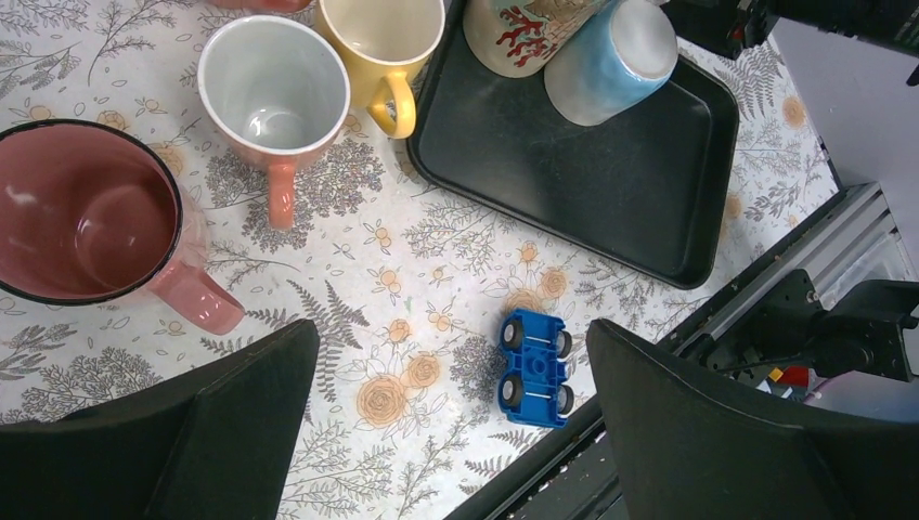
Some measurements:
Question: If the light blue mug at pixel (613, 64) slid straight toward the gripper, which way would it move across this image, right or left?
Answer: Left

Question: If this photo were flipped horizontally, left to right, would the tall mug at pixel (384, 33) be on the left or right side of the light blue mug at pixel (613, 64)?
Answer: Right

